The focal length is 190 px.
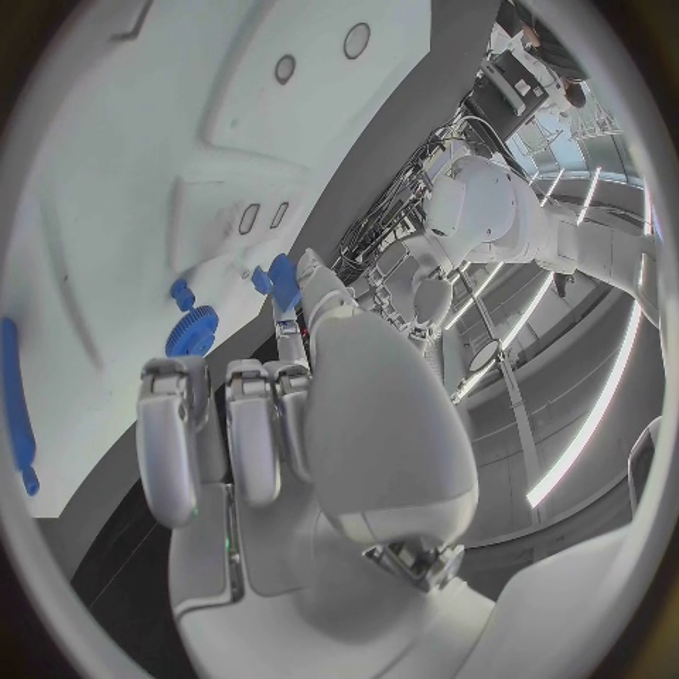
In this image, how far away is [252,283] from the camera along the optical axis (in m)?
0.221

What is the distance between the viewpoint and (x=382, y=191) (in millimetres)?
446

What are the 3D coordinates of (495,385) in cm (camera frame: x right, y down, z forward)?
(281.9, 64.1, 258.5)

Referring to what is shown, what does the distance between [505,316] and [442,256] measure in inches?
185.27

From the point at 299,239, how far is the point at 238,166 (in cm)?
18.7

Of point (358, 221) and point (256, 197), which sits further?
point (358, 221)

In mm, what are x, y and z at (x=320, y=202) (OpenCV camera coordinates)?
(-18, -147, 233)

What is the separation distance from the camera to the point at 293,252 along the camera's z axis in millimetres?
282

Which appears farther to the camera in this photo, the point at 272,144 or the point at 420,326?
the point at 420,326

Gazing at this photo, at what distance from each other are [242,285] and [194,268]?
87 millimetres

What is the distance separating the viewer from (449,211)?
145 millimetres

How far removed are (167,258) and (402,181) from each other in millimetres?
568

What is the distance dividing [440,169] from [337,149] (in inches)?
28.75

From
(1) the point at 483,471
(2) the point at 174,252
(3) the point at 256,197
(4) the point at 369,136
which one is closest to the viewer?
(2) the point at 174,252

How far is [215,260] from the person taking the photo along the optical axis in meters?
0.133

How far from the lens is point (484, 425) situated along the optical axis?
8.139 feet

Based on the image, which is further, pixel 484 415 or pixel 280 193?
pixel 484 415

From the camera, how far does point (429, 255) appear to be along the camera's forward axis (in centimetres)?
21.1

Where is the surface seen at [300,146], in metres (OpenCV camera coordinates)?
(-0.024, -0.111, 0.109)

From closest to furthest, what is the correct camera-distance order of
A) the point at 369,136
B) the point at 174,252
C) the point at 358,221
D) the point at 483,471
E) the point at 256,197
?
the point at 174,252
the point at 256,197
the point at 369,136
the point at 358,221
the point at 483,471

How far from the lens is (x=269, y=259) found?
0.215m

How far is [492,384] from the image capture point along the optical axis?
2.654 meters

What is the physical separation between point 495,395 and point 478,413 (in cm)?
39.4
